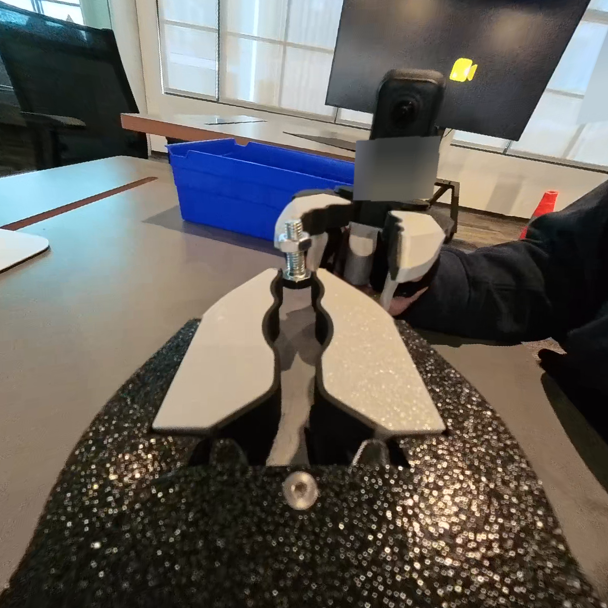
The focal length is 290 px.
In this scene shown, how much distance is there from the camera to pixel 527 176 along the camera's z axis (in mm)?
3581

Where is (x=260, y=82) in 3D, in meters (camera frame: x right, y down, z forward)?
(-0.544, -2.740, 3.370)

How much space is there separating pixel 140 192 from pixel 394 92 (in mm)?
486

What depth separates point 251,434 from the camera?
0.072 m

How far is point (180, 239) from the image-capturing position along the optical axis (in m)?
0.377

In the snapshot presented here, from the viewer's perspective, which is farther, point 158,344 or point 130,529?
point 158,344

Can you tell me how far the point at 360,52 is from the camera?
2130 mm

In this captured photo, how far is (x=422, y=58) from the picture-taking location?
212.3cm

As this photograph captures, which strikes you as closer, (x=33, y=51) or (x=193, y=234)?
(x=193, y=234)

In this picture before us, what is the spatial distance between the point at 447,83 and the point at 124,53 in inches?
137.10

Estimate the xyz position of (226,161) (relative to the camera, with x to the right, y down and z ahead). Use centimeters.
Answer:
(-10.0, -18.5, 35.5)

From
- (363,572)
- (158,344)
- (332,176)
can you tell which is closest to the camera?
(363,572)

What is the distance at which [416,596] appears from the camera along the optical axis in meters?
0.041

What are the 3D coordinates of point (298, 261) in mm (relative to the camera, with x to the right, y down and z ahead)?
(-3, -19, 126)

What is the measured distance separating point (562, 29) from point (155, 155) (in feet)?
13.548

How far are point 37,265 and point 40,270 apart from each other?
0.011m

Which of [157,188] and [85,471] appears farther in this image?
[157,188]

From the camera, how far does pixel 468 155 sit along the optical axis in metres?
3.507

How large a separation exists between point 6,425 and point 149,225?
305 millimetres

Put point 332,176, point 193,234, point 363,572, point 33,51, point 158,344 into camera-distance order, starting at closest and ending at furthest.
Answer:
point 363,572, point 158,344, point 193,234, point 332,176, point 33,51

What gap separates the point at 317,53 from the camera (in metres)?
3.186

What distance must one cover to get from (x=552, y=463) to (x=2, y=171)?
3.674 metres

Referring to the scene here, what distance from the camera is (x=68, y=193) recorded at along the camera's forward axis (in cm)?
44.0
